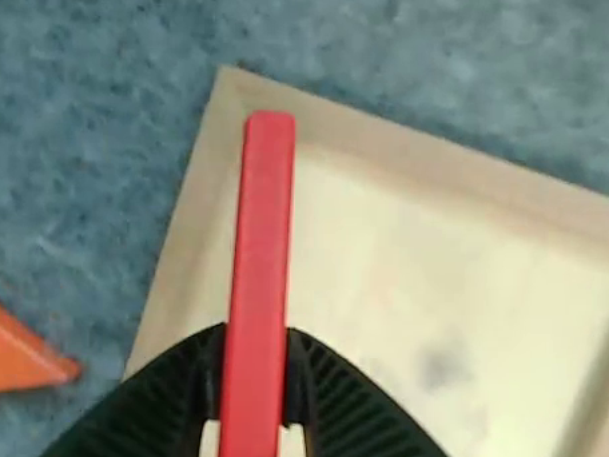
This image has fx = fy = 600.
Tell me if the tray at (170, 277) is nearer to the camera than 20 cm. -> yep
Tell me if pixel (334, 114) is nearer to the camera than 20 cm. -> yep
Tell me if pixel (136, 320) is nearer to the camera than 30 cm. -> yep
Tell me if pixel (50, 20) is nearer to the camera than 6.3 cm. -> nope
